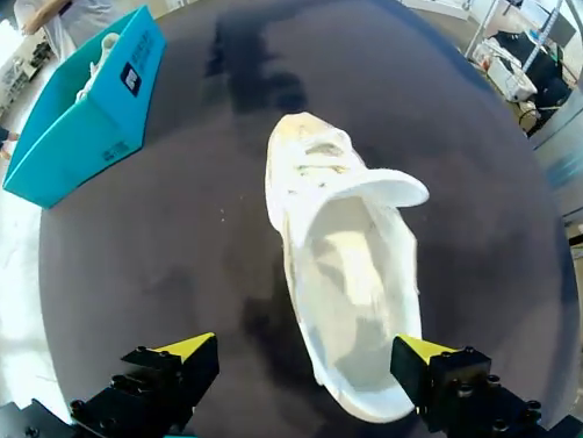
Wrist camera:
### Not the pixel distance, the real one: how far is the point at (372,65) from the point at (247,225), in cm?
32.6 centimetres

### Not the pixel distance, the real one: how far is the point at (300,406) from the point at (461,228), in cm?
27.5 centimetres

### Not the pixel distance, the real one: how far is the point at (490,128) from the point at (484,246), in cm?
21.5 centimetres

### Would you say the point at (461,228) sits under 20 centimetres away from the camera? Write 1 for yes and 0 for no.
0

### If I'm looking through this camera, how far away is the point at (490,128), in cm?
28.7 centimetres

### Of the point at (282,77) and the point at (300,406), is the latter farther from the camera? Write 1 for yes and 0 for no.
0

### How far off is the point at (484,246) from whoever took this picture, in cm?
23.4 centimetres

